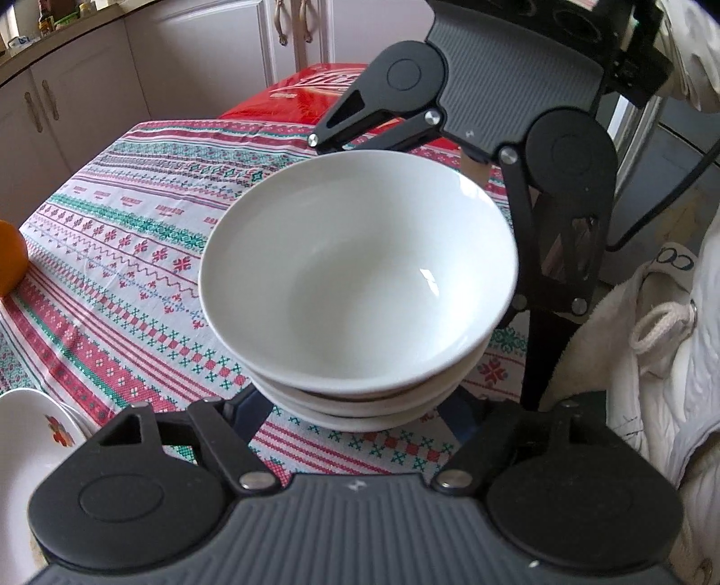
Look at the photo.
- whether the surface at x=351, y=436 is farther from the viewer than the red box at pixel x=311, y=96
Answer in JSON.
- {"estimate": false}
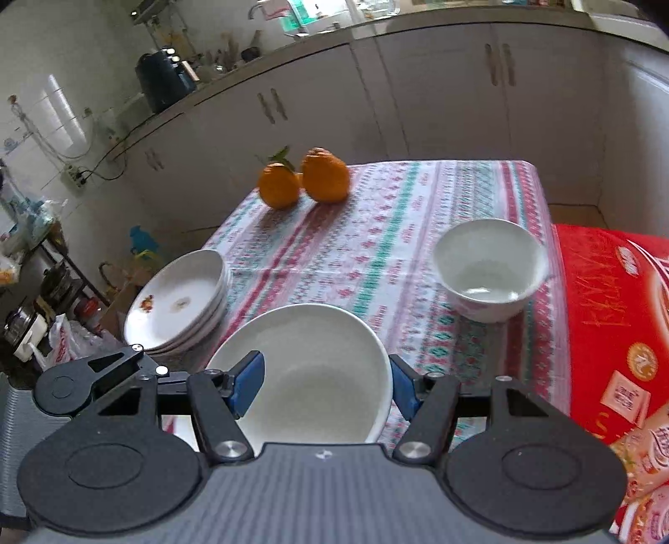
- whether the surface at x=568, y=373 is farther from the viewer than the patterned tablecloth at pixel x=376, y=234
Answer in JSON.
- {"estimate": false}
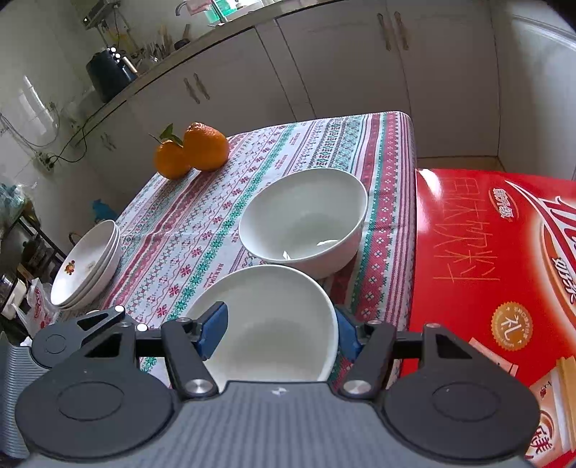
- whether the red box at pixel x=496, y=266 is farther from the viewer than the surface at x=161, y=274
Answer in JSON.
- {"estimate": false}
